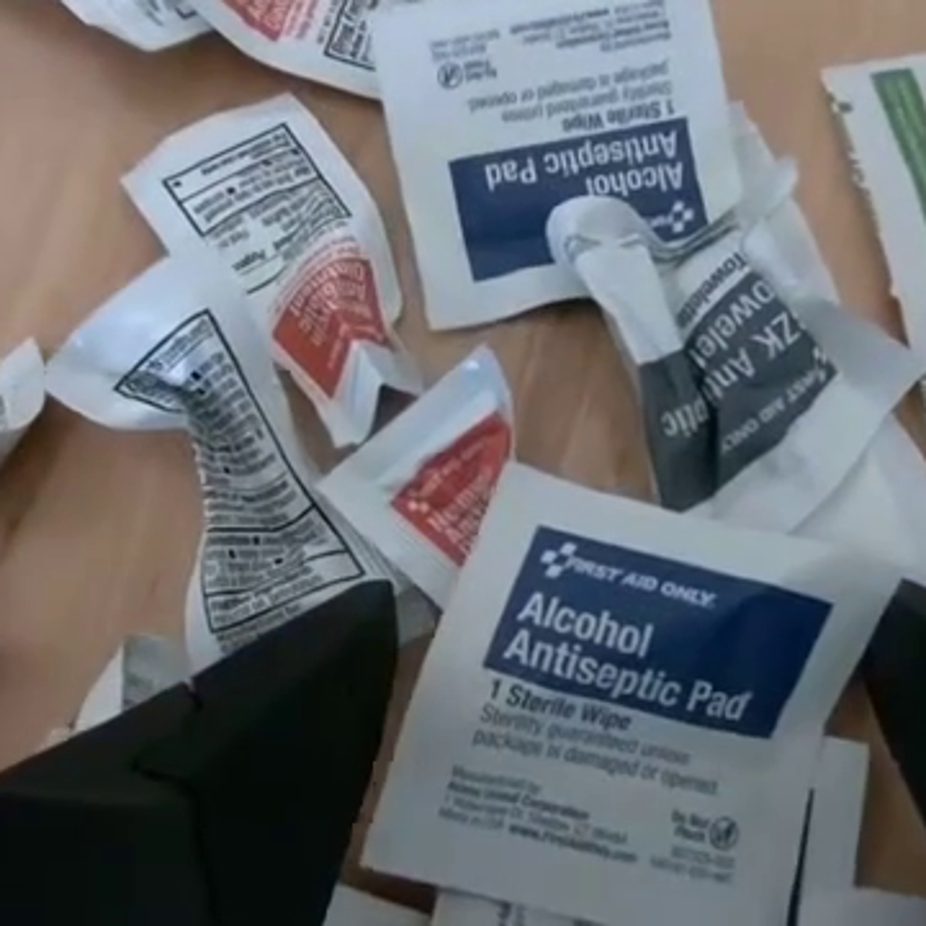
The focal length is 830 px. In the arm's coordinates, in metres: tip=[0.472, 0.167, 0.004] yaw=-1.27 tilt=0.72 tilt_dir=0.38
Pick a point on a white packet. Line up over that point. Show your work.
White packet: pixel (654, 631)
Spot straight below the gripper: (624, 605)
Gap right in the image ~ 0.004 m
Gap up in the image ~ -0.005 m
Image right, in the arm's axes = (cos(yaw), sin(yaw)) = (cos(-1.27), sin(-1.27)) = (0.296, -0.955)
Image up, in the arm's axes = (-sin(yaw), cos(yaw)) = (0.955, 0.296)
Move = gap right * image right + gap up * image up = 0.004 * (0.296, -0.955) + (-0.005) * (0.955, 0.296) = (-0.004, -0.005) m
New position = tip + move = (0.472, 0.167) + (-0.004, -0.005) = (0.468, 0.162) m
Length of the move = sqrt((-0.004)**2 + (-0.005)**2) = 0.006 m
Already lined up (within 0.02 m)? 0.006 < 0.02, so yes
